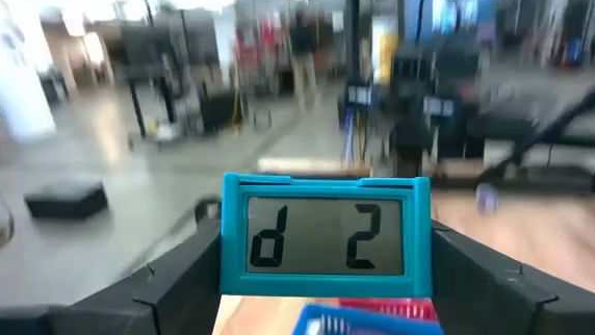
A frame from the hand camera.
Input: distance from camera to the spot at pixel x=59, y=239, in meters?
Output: 2.285
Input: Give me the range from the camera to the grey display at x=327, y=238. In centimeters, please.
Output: 9.5
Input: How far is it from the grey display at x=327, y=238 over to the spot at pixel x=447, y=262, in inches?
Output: 1.3
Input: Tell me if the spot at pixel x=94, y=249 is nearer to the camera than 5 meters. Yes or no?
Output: Yes.
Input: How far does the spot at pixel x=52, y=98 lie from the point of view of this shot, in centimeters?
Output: 473.1
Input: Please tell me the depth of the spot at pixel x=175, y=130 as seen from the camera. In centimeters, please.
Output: 407.8
